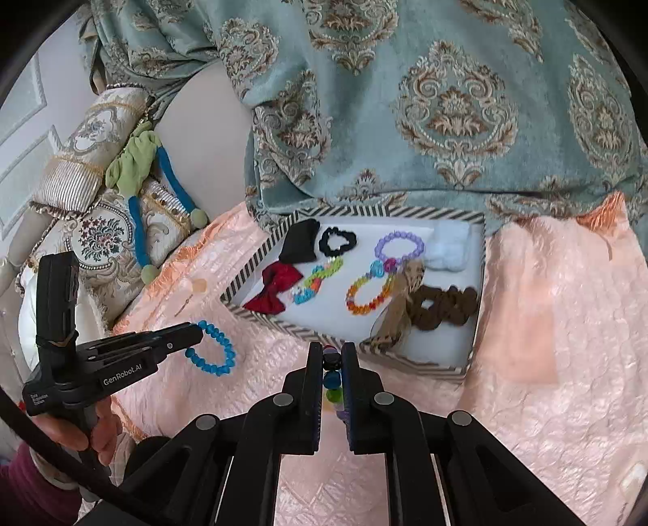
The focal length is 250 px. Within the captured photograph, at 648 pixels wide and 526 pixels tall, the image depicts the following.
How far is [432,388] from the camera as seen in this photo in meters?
0.199

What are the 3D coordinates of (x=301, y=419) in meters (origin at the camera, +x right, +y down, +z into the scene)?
(-0.008, 0.041, 0.070)

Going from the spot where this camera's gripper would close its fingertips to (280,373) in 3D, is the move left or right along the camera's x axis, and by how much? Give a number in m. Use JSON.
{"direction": "left", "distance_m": 0.053}

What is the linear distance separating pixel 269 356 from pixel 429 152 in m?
0.387

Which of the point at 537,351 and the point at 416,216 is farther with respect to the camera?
the point at 416,216

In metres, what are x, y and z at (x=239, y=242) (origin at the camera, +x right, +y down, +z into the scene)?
(-0.196, -0.101, 0.532)

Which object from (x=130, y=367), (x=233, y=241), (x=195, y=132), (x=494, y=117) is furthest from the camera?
(x=195, y=132)

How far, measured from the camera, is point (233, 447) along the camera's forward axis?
0.195 ft

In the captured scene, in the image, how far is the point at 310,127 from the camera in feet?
1.432

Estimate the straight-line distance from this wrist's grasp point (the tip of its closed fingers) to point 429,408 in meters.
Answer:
0.127

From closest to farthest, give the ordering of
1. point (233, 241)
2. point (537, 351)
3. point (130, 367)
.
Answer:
point (130, 367) < point (537, 351) < point (233, 241)

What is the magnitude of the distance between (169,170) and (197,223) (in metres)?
0.241

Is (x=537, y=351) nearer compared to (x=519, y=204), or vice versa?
(x=537, y=351)

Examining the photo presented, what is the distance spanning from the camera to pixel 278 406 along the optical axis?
0.235 feet

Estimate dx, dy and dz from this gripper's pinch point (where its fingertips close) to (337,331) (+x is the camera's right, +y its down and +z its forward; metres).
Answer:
(0.012, 0.014, 0.152)

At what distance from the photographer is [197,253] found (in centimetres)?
60.4

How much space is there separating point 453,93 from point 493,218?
21.4cm

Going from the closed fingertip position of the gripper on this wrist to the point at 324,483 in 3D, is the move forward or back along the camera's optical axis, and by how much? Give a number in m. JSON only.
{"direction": "forward", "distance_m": 0.036}

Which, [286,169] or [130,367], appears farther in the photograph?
[286,169]

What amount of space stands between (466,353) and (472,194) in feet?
0.905

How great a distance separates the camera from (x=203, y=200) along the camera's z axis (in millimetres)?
769

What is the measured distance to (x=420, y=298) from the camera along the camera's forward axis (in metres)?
0.253

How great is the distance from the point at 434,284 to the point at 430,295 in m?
0.032

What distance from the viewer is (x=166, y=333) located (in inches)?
7.12

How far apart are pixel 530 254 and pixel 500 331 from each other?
142mm

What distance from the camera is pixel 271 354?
0.289m

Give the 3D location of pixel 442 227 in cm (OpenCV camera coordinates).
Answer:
(14.7, -7.6, 28.7)
